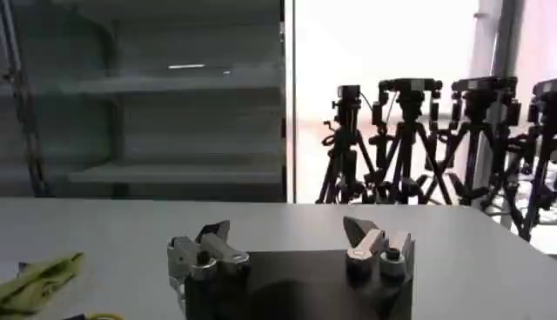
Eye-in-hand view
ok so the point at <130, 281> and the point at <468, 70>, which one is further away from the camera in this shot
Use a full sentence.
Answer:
Of the two, the point at <130, 281> and the point at <468, 70>, the farther is the point at <468, 70>.
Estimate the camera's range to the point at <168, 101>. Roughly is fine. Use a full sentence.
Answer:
The estimated depth of the point at <168, 101> from the camera is 1.4 metres.
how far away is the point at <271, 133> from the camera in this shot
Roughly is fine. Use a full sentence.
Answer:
The distance between the lens and the point at <271, 133> is 1.4 metres.
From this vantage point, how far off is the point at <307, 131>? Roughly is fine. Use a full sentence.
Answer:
The point at <307, 131> lies at roughly 1.5 metres from the camera.
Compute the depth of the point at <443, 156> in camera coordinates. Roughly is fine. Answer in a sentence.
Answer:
The distance between the camera and the point at <443, 156> comes out to 1.4 metres.
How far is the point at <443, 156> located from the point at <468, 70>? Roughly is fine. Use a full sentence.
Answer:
distance from the point at <443, 156> to the point at <468, 70> is roughly 0.5 metres
